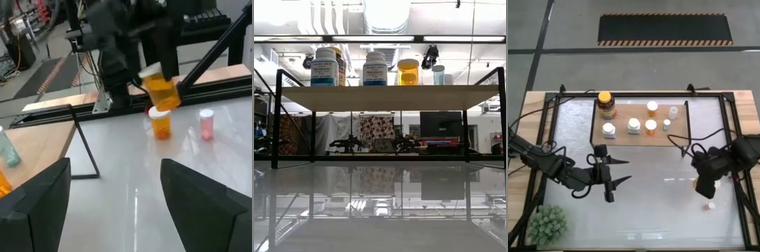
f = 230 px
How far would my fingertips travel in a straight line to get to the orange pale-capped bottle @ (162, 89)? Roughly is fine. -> 253 millimeters.
